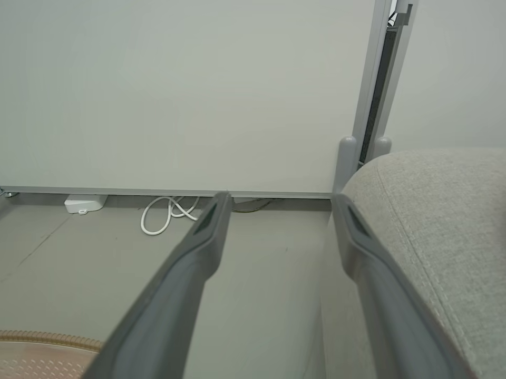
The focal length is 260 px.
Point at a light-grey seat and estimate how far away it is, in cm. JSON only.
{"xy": [439, 199], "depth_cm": 21.8}
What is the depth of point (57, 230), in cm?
65.4
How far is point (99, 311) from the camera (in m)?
0.484
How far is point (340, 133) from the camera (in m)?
0.592
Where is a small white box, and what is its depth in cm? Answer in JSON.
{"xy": [80, 203], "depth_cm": 70.7}
